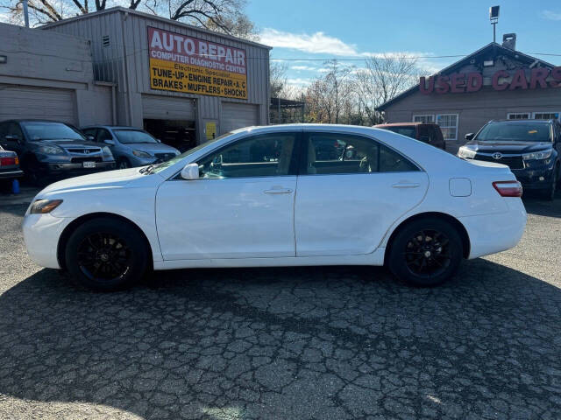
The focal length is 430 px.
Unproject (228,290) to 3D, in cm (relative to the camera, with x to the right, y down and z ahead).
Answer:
(-49, 75, 403)

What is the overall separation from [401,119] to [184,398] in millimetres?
21930

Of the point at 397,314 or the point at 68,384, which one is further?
the point at 397,314

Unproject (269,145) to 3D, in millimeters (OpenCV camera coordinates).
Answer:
(-104, -614, 4078)

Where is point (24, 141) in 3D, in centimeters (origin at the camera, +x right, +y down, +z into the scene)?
(-611, -164, 1020)

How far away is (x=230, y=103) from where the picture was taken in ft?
64.1

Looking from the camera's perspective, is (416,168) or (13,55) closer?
(416,168)

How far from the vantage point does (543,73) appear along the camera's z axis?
18.0m

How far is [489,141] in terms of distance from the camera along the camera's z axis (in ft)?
32.7

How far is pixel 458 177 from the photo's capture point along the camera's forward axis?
399 cm

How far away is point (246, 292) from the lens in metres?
3.96

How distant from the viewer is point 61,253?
12.8 feet

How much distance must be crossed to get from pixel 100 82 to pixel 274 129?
1304cm

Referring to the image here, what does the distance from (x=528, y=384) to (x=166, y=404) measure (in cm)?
212

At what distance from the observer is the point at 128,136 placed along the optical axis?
1238cm

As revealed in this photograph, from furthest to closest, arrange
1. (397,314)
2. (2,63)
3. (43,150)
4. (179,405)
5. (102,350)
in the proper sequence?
1. (2,63)
2. (43,150)
3. (397,314)
4. (102,350)
5. (179,405)

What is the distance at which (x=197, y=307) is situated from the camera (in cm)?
364

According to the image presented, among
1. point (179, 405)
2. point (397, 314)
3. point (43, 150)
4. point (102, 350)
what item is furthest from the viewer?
point (43, 150)

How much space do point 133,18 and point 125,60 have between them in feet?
5.07

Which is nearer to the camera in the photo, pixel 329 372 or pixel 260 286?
pixel 329 372

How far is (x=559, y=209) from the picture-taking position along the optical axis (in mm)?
8492

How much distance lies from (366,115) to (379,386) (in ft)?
136

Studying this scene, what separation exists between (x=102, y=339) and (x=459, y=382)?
2434 millimetres
